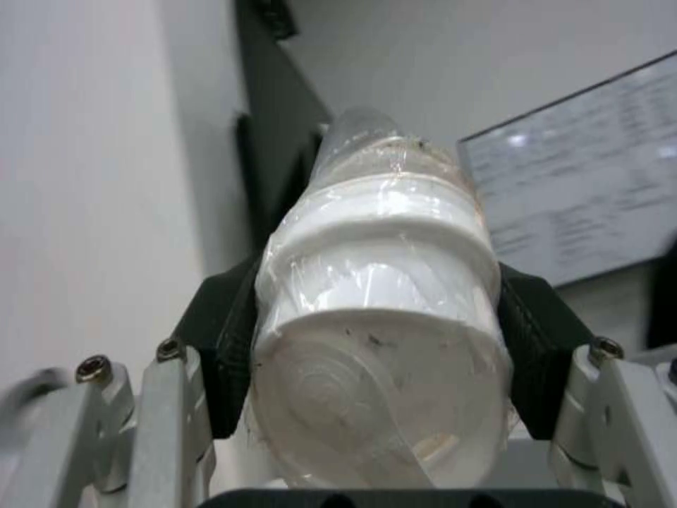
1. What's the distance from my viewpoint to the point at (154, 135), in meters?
Approximately 0.77 m.
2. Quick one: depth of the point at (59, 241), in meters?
Approximately 0.79 m.
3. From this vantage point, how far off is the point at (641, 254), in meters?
Approximately 2.13 m.
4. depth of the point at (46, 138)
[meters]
Approximately 0.80 m.
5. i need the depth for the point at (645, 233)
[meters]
Approximately 2.12 m.
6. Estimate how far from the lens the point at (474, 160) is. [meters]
Approximately 2.37 m.
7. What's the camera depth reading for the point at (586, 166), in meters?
Approximately 2.18 m.
